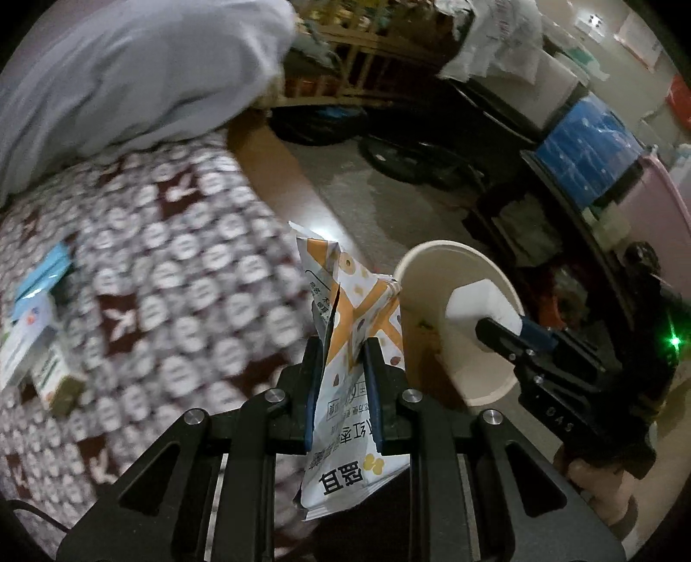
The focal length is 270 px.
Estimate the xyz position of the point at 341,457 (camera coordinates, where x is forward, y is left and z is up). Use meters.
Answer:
(0.098, 0.000, -0.076)

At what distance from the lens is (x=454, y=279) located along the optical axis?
487mm

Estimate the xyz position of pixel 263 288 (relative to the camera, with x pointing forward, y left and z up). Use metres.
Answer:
(0.204, 0.062, -0.005)

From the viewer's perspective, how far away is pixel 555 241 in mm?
736

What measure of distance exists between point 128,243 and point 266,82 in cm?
24.3

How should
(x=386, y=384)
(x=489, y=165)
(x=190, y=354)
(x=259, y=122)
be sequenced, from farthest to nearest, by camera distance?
(x=489, y=165)
(x=259, y=122)
(x=190, y=354)
(x=386, y=384)

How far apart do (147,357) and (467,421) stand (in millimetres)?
204

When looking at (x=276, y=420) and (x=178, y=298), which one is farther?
(x=178, y=298)

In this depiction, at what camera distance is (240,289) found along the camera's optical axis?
0.662ft

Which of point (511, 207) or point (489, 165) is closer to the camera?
point (511, 207)

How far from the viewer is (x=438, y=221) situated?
101.6 centimetres

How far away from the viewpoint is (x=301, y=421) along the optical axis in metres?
0.072

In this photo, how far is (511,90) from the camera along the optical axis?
2.306 feet

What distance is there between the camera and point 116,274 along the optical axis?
7.23 inches

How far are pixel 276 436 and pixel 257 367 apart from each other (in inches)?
4.82

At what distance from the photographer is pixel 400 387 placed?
8.5 centimetres

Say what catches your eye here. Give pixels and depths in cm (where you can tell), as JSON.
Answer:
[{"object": "cream waste bin", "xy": [484, 381], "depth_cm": 39.1}, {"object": "block", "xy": [480, 303], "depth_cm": 16.8}, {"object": "bed", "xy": [182, 260], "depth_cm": 20.4}, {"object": "empty snack bag", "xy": [354, 346]}]

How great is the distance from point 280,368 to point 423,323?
49.9 centimetres
